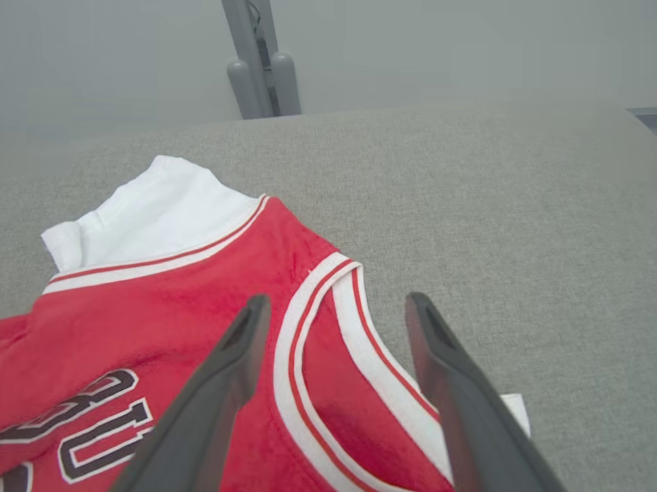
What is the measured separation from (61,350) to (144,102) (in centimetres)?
58.1

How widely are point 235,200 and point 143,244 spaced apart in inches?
2.78

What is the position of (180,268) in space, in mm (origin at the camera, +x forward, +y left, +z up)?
(217, 95, -15)

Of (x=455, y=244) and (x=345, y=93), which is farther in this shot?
(x=345, y=93)

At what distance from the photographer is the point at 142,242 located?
23.7 cm

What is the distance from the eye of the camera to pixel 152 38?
546 millimetres

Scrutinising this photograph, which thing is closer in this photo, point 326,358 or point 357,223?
point 326,358

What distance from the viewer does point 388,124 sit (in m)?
0.318

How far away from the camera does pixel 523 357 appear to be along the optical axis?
0.192m

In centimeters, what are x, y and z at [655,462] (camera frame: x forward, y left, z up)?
(16.3, -17.9, -11.8)

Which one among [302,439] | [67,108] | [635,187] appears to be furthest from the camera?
[67,108]

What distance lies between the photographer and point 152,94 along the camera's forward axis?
620 millimetres

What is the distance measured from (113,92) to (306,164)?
0.521 m

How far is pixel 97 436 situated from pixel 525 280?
0.878 ft

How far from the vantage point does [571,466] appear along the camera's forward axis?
0.163m

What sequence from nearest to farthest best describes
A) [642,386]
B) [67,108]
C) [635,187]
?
[642,386], [635,187], [67,108]

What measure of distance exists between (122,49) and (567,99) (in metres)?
0.623

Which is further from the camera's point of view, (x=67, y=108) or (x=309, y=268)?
(x=67, y=108)

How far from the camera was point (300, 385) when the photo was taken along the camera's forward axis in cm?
17.5

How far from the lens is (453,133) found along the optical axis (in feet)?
0.995

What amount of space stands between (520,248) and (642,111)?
0.836 meters

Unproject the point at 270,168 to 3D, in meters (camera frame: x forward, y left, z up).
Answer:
(0.284, 0.047, 0.063)

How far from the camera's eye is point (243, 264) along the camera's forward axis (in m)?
0.219
